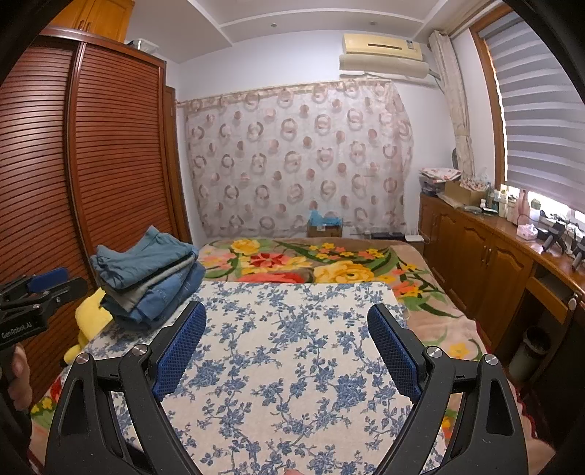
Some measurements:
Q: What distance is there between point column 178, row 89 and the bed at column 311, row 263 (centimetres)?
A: 241.0
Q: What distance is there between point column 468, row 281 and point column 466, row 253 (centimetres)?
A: 19.6
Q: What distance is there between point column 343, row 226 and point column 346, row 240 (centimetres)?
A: 67.7
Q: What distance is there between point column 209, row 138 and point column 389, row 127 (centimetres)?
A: 181.8
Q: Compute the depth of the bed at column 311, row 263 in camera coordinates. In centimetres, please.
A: 129.3
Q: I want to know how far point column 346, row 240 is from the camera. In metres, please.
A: 1.555
